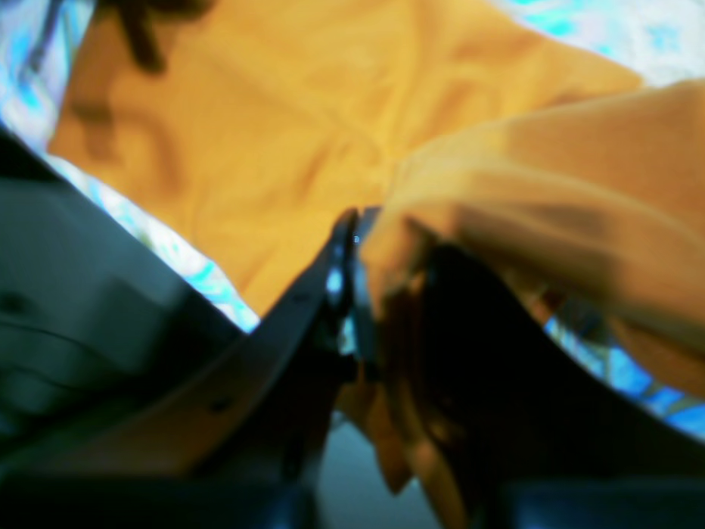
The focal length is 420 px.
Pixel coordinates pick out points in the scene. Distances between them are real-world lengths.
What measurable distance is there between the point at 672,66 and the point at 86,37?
26.9 cm

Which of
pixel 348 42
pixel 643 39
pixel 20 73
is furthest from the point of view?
pixel 20 73

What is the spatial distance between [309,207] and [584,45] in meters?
0.135

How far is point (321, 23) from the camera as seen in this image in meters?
0.188

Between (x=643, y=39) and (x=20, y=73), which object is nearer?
(x=643, y=39)

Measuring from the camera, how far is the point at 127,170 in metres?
0.225

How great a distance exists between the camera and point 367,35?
0.183m

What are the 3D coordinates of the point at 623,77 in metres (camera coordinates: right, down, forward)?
(0.106, -0.073, 0.151)

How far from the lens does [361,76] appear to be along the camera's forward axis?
18.7 cm

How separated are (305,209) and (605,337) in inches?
5.62

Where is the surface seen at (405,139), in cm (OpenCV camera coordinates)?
(2.4, -5.6, 18.4)

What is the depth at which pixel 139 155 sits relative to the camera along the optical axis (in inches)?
8.74

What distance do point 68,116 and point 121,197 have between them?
50 mm

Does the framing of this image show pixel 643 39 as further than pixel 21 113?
No

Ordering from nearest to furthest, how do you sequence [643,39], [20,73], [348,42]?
1. [643,39]
2. [348,42]
3. [20,73]

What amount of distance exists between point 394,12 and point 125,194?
162mm

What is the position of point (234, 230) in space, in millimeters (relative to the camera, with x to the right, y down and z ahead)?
(-58, -17, 214)

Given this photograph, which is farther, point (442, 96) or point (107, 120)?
point (107, 120)

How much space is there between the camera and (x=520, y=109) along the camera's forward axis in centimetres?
16.8

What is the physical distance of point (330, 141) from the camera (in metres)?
0.194

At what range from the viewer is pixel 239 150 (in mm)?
207

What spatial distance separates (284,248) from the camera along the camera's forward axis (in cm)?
20.8
